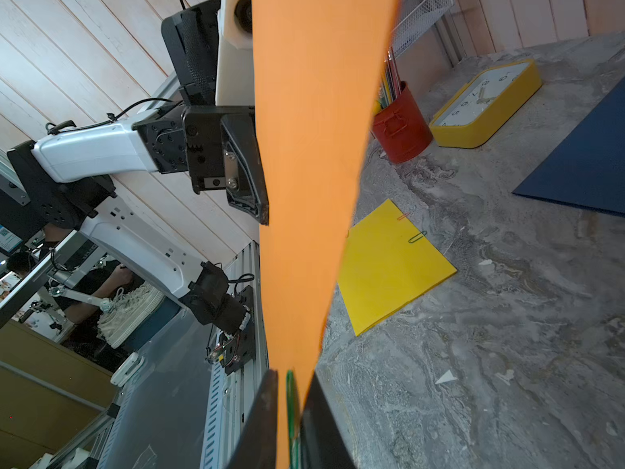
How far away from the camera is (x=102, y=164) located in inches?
12.13

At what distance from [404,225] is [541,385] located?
25.7 cm

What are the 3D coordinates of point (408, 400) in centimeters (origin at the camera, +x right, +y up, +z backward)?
(9.8, -16.0, -29.0)

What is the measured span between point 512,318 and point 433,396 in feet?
0.345

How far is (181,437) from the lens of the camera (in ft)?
1.555

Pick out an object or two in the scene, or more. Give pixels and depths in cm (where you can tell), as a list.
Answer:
- yellow document (388, 263): 42.5 cm
- green paperclip (290, 401)
- dark blue document (623, 150)

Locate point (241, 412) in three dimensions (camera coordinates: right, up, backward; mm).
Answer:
(-113, -261, -420)

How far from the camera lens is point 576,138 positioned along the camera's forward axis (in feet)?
1.185

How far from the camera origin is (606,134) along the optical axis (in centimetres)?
33.9

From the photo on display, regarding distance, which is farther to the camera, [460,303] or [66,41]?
[66,41]

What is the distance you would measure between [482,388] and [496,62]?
2.001ft

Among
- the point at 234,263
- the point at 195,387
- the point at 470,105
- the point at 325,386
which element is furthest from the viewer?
the point at 234,263

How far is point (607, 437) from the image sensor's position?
20.3 centimetres

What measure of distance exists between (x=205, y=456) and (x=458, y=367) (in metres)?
0.390

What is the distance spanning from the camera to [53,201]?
342 mm

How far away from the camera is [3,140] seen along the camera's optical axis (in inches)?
23.30

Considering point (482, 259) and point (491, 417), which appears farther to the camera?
point (482, 259)

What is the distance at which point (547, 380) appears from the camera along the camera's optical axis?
238mm
